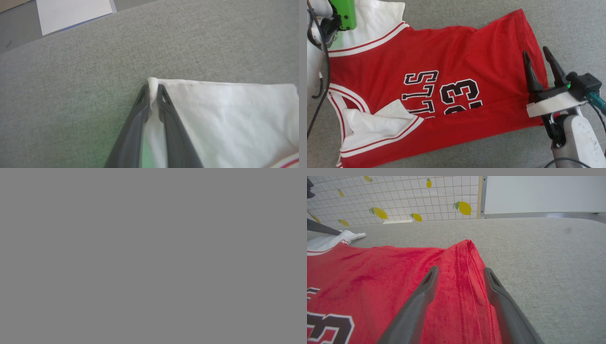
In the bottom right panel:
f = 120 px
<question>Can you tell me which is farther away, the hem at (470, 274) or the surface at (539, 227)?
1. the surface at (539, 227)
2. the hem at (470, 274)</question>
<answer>1</answer>
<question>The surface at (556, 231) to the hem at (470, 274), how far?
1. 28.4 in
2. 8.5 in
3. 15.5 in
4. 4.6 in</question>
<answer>2</answer>
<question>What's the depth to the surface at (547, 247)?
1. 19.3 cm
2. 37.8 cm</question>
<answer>1</answer>
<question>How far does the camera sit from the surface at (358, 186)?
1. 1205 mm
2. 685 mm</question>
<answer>2</answer>
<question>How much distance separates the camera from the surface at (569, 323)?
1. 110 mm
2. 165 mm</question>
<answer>1</answer>
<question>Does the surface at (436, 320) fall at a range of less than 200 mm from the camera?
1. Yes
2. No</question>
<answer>1</answer>
